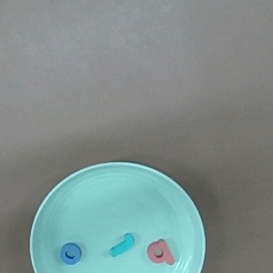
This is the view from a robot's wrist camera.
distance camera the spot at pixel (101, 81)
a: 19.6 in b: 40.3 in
a
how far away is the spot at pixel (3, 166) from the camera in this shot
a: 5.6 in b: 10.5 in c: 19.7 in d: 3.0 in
c
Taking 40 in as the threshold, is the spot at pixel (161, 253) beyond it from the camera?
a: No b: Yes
a
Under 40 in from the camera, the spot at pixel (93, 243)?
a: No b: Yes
b
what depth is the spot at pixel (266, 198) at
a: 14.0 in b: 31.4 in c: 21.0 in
c
